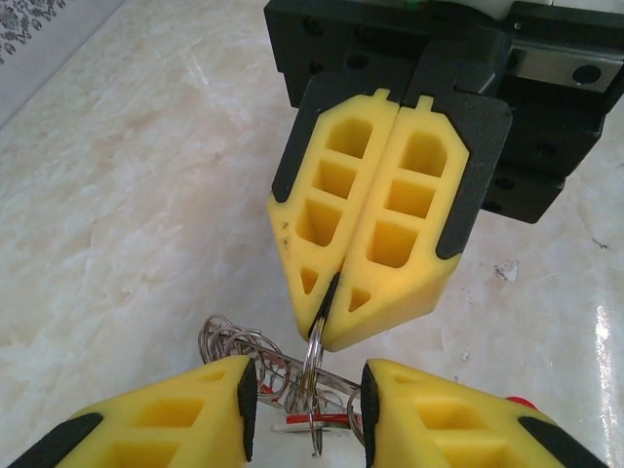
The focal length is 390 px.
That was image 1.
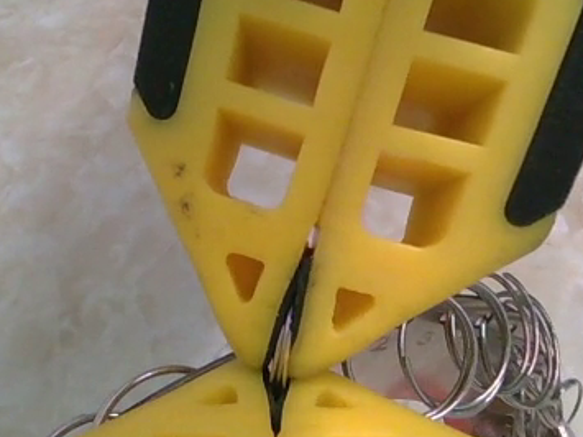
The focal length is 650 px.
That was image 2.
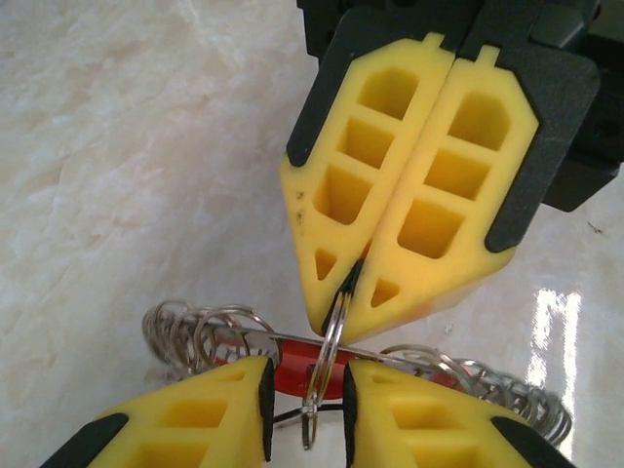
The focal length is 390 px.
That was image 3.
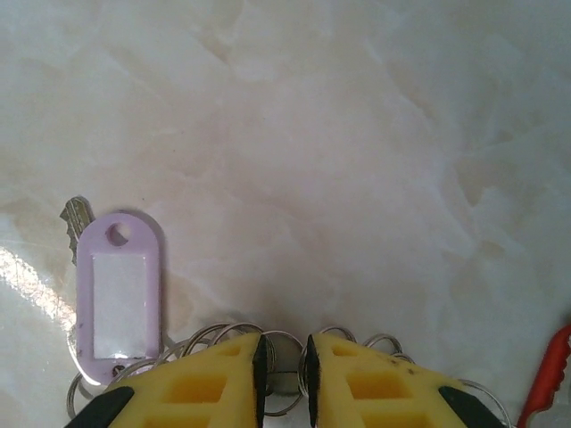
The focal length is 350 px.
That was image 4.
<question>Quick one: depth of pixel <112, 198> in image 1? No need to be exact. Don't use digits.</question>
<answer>Thirty-seven centimetres.</answer>
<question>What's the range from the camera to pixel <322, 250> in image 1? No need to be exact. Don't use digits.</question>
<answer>Ten centimetres.</answer>
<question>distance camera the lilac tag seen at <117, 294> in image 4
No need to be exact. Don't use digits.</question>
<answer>Ten centimetres.</answer>
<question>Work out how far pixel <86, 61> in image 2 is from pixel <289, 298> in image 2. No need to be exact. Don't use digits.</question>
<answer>Thirty-six centimetres.</answer>
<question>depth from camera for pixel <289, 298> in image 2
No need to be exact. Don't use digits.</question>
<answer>Eight centimetres.</answer>
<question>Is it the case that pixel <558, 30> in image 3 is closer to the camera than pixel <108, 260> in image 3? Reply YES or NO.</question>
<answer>YES.</answer>
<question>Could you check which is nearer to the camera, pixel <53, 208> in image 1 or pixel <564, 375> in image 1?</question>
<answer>Pixel <564, 375> in image 1.</answer>
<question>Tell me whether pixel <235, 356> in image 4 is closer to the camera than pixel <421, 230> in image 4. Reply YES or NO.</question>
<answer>YES.</answer>
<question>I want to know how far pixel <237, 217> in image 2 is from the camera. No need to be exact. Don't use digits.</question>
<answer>Eight centimetres.</answer>
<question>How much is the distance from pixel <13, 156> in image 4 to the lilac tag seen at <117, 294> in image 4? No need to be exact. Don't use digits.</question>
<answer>Five centimetres.</answer>
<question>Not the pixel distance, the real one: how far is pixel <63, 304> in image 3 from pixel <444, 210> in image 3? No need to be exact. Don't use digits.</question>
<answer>Twenty-seven centimetres.</answer>
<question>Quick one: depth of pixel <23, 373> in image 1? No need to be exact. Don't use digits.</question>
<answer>Twenty-nine centimetres.</answer>
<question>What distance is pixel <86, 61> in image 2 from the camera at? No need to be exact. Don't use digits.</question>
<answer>Forty centimetres.</answer>
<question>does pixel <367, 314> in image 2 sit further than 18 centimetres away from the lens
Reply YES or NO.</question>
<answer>NO.</answer>
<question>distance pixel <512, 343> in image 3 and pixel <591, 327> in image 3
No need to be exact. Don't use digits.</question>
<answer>Four centimetres.</answer>
